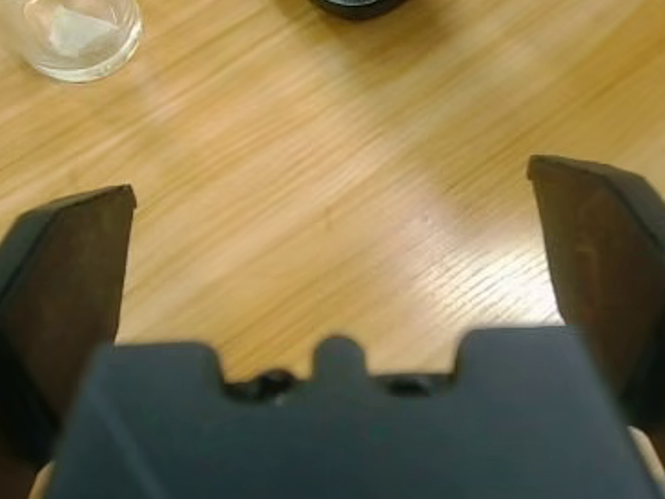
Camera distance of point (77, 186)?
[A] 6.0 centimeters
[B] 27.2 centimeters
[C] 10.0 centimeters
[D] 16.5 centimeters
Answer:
[B]
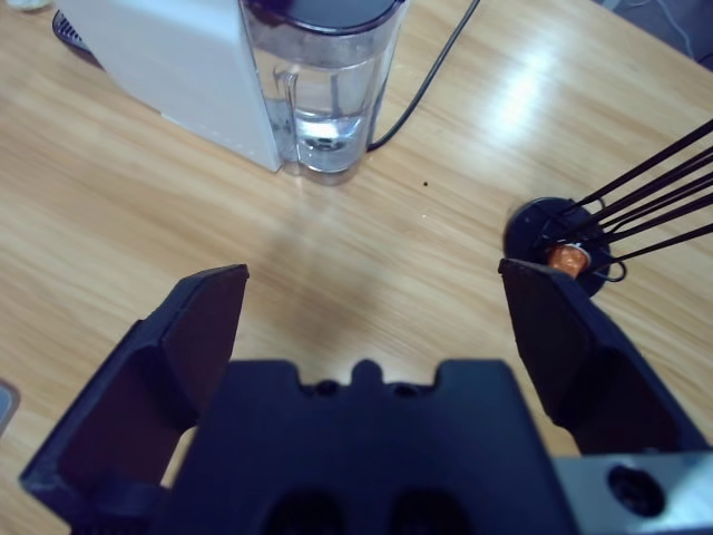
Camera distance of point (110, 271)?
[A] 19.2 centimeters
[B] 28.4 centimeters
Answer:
[B]
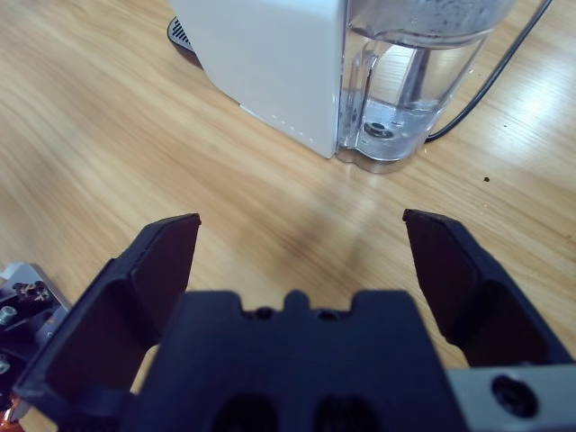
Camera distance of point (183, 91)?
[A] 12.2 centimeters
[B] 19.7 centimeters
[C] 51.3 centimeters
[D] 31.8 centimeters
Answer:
[D]
